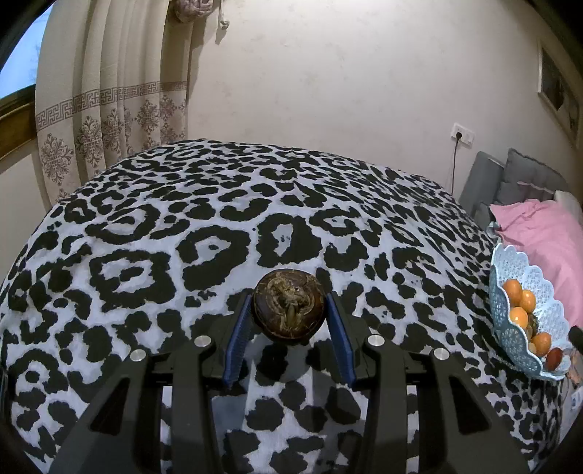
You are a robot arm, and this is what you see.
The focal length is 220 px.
Operator: Let me know the depth of the black-and-white leopard-print blanket at (219, 226).
Robot: 225 mm
Operator: Pixel (388, 403) — depth?
Robot: 46 mm
Operator: Depth order question: does pixel (295, 303) come after pixel (426, 207) going away from the camera? (yes/no)
Robot: no
Operator: Give the 3D distance separating the black-and-white leopard-print blanket at (219, 226) and pixel (318, 326).
Robot: 156 mm
Operator: Tell me the distance from the viewpoint to pixel (323, 244).
Robot: 229 mm
Operator: Using depth, how far is pixel (123, 298) from pixel (301, 125)?
Robot: 1079 mm
Operator: Tell me the distance from the camera to pixel (318, 326).
Robot: 110 mm
